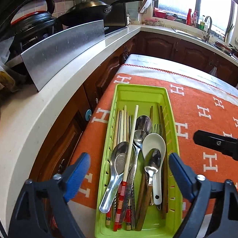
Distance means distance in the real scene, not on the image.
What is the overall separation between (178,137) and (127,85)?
16.2cm

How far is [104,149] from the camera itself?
0.524ft

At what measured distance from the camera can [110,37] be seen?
0.383 metres

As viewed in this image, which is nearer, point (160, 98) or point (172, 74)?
point (160, 98)

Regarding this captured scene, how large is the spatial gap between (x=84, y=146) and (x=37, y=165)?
0.110 metres

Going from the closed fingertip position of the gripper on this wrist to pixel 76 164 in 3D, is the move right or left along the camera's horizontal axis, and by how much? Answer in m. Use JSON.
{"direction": "left", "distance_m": 0.048}

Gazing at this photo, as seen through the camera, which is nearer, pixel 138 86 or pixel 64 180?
pixel 64 180

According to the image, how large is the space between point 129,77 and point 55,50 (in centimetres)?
23.8

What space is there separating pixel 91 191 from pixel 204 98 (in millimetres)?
408

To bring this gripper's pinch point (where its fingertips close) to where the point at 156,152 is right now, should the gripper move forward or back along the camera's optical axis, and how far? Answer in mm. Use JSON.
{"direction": "forward", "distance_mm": 44}

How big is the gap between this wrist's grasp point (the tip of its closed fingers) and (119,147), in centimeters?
6.3

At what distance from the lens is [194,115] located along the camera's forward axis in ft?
0.822

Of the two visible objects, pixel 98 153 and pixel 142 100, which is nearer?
pixel 98 153

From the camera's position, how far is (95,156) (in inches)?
7.86

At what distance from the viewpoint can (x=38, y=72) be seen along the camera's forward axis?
163 mm

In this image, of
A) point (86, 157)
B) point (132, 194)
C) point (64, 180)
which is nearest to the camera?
point (64, 180)

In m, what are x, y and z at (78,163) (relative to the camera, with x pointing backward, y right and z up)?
(-0.090, -0.037, -0.038)

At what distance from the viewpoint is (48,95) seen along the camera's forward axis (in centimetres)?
16.7

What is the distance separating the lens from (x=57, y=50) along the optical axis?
7.39 inches

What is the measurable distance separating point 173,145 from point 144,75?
0.266m

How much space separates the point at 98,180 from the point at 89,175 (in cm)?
2.0

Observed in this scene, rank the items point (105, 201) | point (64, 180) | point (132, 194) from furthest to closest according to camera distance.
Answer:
1. point (132, 194)
2. point (105, 201)
3. point (64, 180)

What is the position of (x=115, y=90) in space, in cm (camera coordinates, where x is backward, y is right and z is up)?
(-23.7, -0.7, 6.1)

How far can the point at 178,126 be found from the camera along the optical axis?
0.233 m

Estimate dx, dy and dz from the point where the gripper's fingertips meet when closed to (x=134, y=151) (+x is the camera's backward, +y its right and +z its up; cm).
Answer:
(-6.1, 1.8, -1.6)

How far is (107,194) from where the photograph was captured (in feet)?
0.452

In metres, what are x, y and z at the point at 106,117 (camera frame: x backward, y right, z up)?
(-0.253, -0.027, 0.004)
